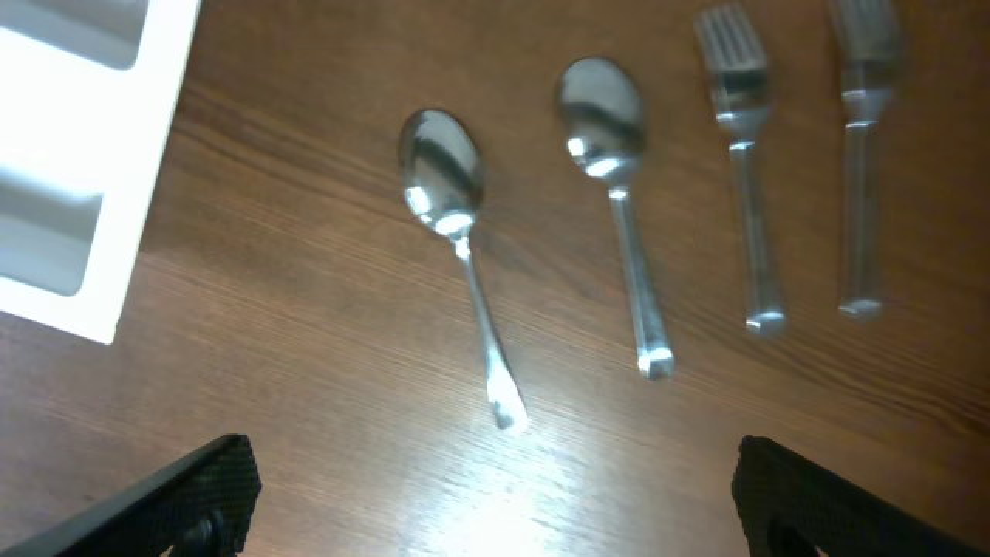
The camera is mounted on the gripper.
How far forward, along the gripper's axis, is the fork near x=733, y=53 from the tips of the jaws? 22.2cm
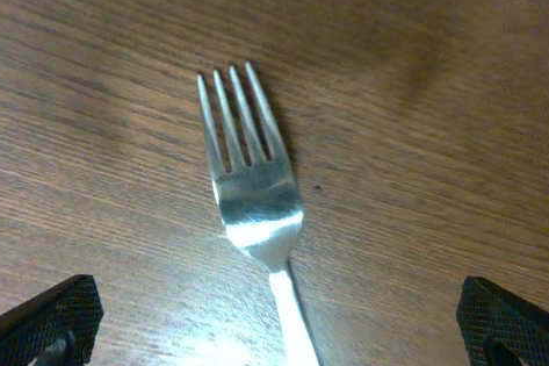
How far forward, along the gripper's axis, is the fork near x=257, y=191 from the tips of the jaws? 3.5cm
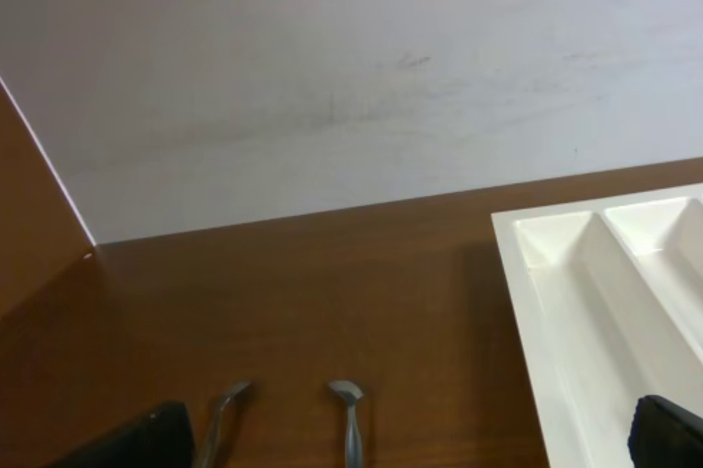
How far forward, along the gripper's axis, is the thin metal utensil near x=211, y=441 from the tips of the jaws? 15.7cm
